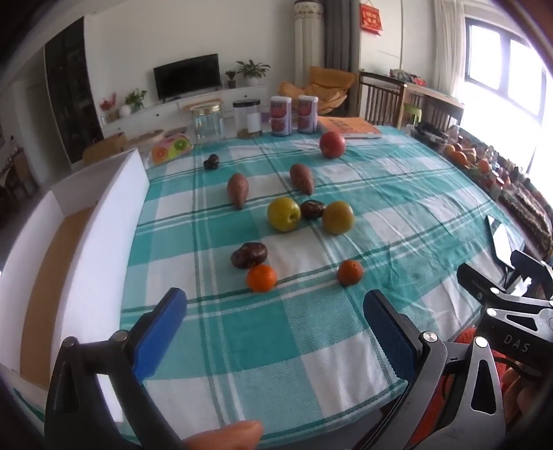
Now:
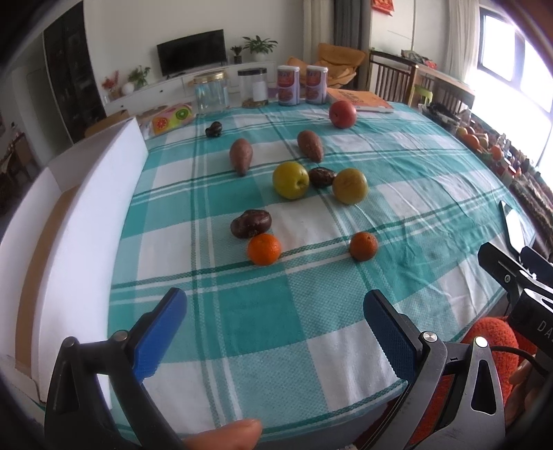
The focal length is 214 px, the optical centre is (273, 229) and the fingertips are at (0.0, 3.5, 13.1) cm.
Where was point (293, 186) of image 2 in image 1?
[286, 220]
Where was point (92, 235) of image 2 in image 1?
[102, 263]
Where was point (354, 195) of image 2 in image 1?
[341, 226]
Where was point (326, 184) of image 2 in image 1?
[316, 216]
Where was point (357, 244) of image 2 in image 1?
[344, 271]
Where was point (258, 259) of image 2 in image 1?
[256, 287]
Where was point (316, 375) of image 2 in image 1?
[310, 386]
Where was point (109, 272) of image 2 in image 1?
[119, 296]
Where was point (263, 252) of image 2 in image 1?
[260, 281]
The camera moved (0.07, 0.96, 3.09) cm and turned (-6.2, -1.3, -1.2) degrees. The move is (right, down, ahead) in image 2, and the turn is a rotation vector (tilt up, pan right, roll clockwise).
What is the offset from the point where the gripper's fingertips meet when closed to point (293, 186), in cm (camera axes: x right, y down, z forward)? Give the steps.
Match in image 1: (286, 220)
Lens distortion: too large to triangulate
Depth ≈ 26.7 cm
Right of the camera = (x − centre x) × depth ÷ focal length = (293 − 273) × 26.7 ÷ 214 = 2.5 cm
Down from the camera = (y − centre y) × depth ÷ focal length = (186 − 229) × 26.7 ÷ 214 = -5.4 cm
Offset = (right, down, depth) − fingertips = (2.5, -5.4, 26.7) − (0.0, 3.5, 13.1) = (2.5, -8.9, 13.6) cm
Between the fingers? no
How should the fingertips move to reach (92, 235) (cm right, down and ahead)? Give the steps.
Match in image 1: (102, 263)
Lens distortion: too large to triangulate
Depth ≈ 19.0 cm
Right of the camera ≈ -22.0 cm
Down from the camera ≈ 0.8 cm
Offset = (right, down, depth) − fingertips = (-22.0, 0.8, 19.0) − (0.0, 3.5, 13.1) = (-22.0, -2.7, 5.9) cm
Between the fingers? no
